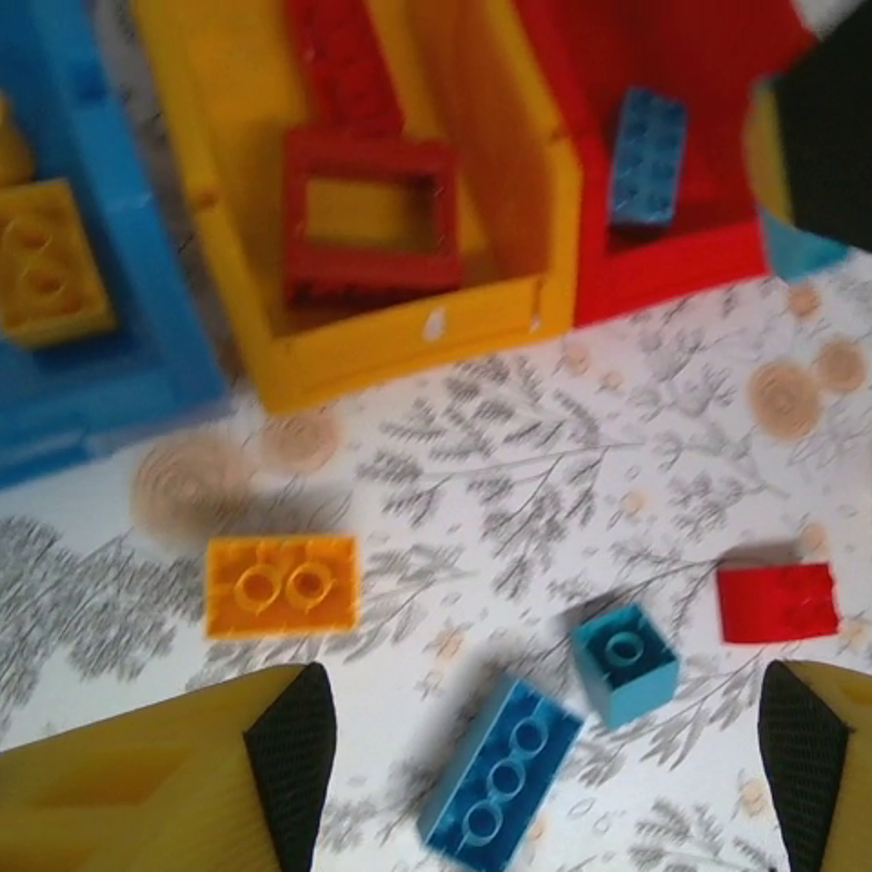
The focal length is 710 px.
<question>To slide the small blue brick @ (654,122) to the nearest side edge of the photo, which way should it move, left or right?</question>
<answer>right</answer>
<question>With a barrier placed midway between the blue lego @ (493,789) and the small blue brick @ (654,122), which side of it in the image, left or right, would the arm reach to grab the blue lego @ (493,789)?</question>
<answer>left</answer>
